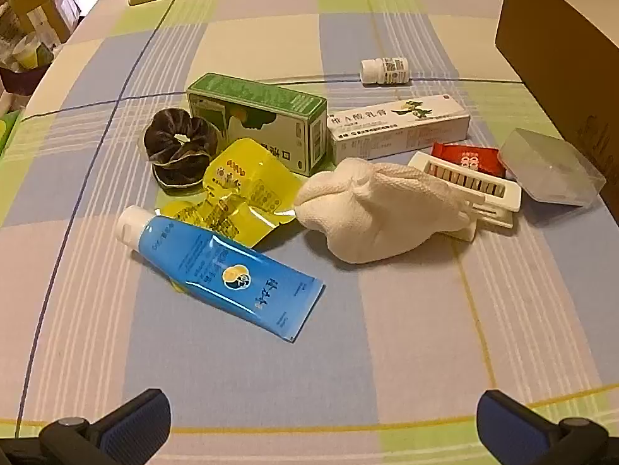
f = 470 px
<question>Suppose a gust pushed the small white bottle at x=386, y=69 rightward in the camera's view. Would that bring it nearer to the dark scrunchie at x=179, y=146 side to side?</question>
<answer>no</answer>
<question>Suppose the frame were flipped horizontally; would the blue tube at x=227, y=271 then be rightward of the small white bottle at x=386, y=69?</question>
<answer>yes</answer>
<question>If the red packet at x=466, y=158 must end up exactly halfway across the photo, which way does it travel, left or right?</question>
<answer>left</answer>
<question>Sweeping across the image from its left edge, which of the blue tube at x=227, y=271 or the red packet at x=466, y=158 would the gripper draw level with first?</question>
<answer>the blue tube</answer>
